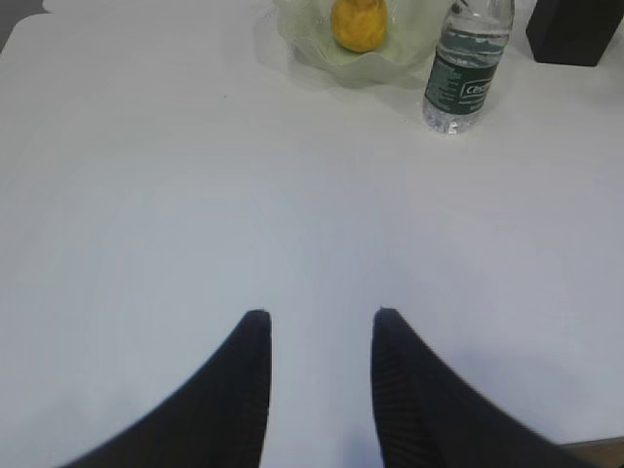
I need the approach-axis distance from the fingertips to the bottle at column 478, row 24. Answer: 34.2 centimeters
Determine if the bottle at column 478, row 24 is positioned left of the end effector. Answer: No
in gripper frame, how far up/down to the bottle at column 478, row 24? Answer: Up 7.9 centimeters
